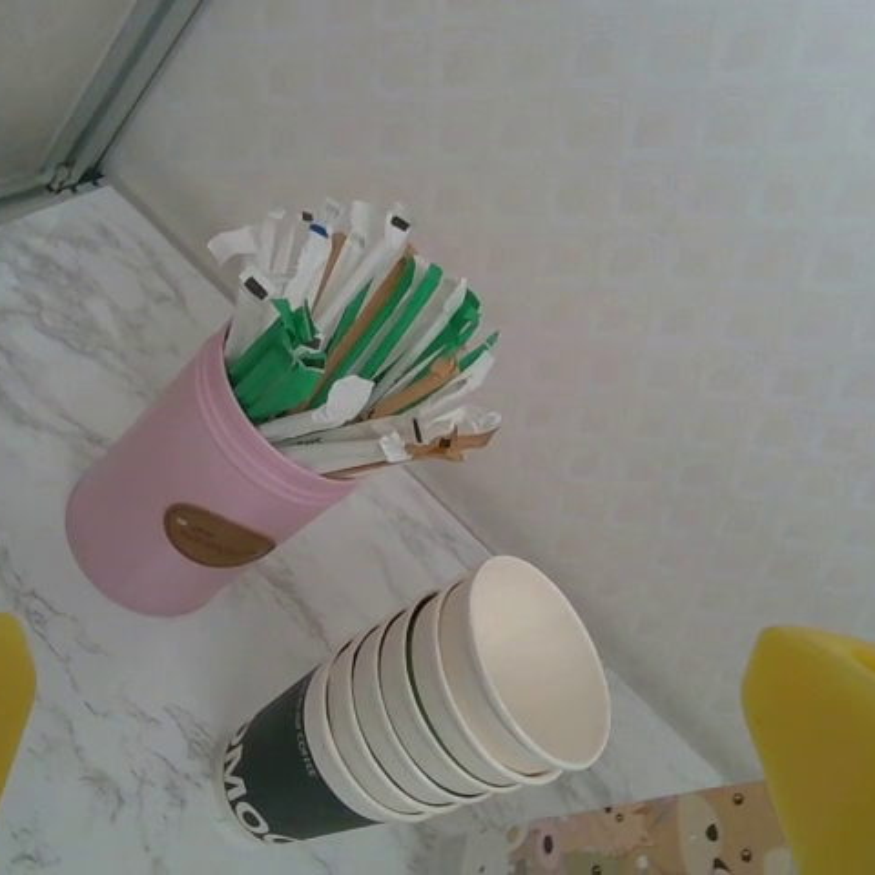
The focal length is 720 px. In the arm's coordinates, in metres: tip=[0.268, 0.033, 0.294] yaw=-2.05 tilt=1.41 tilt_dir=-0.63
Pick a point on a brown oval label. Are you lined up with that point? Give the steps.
Brown oval label: pixel (205, 536)
Where the gripper would land if it went straight down: left of the image
Offset right in the image ≈ 0.057 m
Offset up in the image ≈ 0.173 m
Image right, in the arm's axes = (cos(yaw), sin(yaw)) = (cos(-2.05), sin(-2.05)) = (-0.461, -0.887)
Image up, in the arm's axes = (-sin(yaw), cos(yaw)) = (0.887, -0.461)
Move = offset right × image right + offset up × image up = 0.057 × (-0.461, -0.887) + 0.173 × (0.887, -0.461) = (0.127, -0.130) m
Goal = tip + move = (0.268, 0.033) + (0.127, -0.130) = (0.395, -0.097) m
Distance to move = √(0.127² + (-0.130)²) = 0.182 m
Lined up (within 0.02 m)? 0.182 ≥ 0.02, so no
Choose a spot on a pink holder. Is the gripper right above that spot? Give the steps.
Pink holder: pixel (192, 496)
Where the gripper would land if it went straight down: left of the image
Offset right in the image ≈ 0.039 m
Offset up in the image ≈ 0.178 m
Image right, in the arm's axes = (cos(yaw), sin(yaw)) = (cos(-2.05), sin(-2.05)) = (-0.461, -0.887)
Image up, in the arm's axes = (-sin(yaw), cos(yaw)) = (0.887, -0.461)
Move = offset right × image right + offset up × image up = 0.039 × (-0.461, -0.887) + 0.178 × (0.887, -0.461) = (0.140, -0.117) m
Goal = tip + move = (0.268, 0.033) + (0.140, -0.117) = (0.408, -0.084) m
Distance to move = √(0.140² + (-0.117)²) = 0.182 m
Lined up (within 0.02 m)? 0.182 ≥ 0.02, so no
